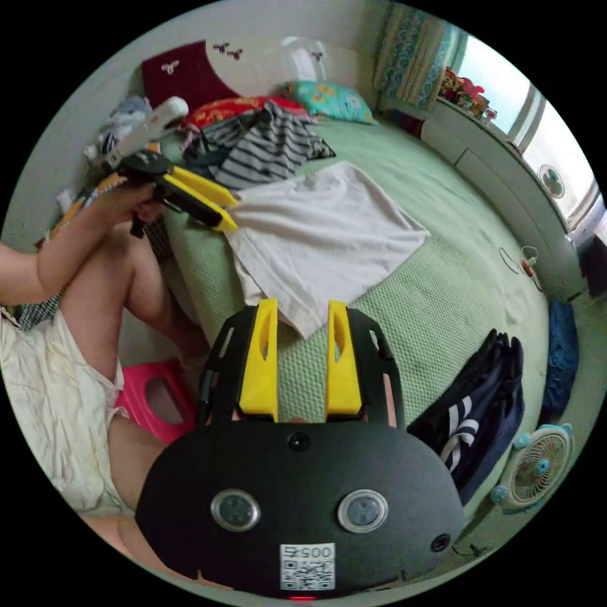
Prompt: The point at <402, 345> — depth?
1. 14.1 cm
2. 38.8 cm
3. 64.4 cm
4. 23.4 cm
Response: 4. 23.4 cm

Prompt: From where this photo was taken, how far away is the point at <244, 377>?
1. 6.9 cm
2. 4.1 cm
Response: 1. 6.9 cm

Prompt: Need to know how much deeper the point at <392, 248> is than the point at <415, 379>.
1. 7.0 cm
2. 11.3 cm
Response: 1. 7.0 cm

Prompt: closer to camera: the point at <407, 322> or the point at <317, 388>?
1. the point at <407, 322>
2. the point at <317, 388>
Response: 2. the point at <317, 388>

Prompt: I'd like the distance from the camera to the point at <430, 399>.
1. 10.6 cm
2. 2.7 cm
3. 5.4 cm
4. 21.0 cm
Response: 4. 21.0 cm

